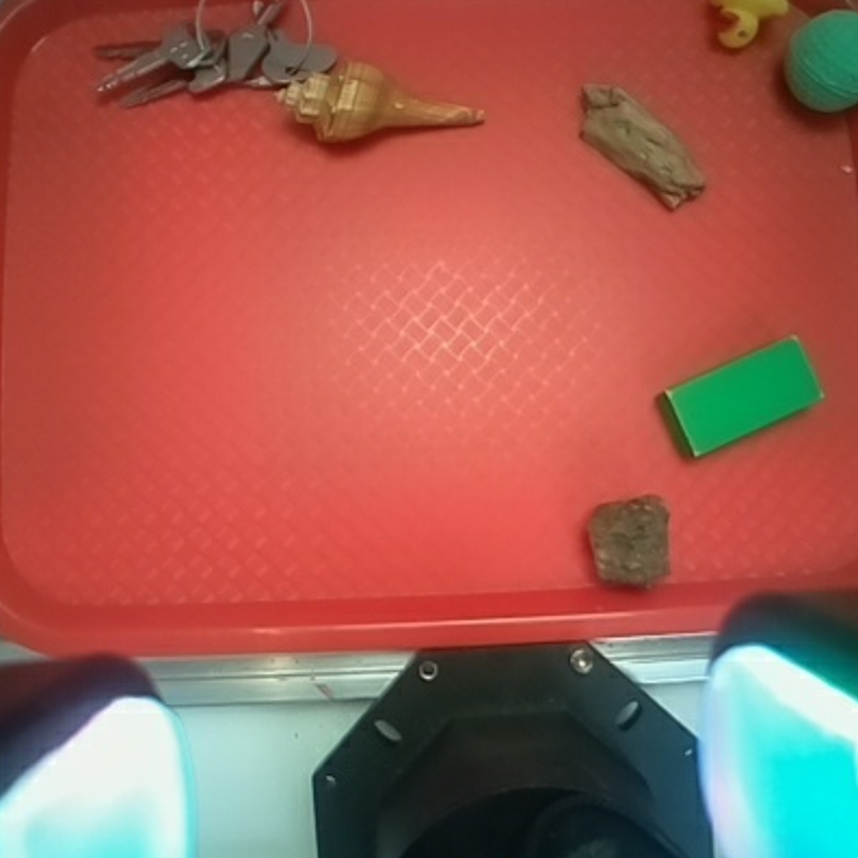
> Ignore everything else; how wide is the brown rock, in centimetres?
Approximately 2.9 cm.
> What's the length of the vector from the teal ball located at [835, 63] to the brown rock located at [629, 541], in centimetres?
Approximately 21.2 cm.
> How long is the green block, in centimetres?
Approximately 6.3 cm.
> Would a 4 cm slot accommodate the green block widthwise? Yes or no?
Yes.
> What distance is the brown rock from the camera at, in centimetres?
Approximately 26.0 cm.
